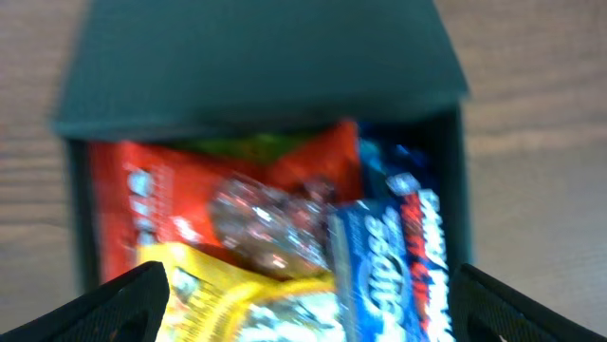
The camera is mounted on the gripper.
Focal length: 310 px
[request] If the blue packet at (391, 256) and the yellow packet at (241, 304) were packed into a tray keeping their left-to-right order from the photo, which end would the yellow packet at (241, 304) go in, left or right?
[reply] left
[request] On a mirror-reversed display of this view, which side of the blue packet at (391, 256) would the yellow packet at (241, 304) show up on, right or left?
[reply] right
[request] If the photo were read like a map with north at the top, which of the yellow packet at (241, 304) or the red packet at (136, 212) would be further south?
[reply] the yellow packet
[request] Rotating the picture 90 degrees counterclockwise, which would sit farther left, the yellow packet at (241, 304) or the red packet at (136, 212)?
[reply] the red packet
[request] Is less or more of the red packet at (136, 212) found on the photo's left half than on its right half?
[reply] more
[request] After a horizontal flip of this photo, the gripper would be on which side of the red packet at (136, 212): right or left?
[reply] left
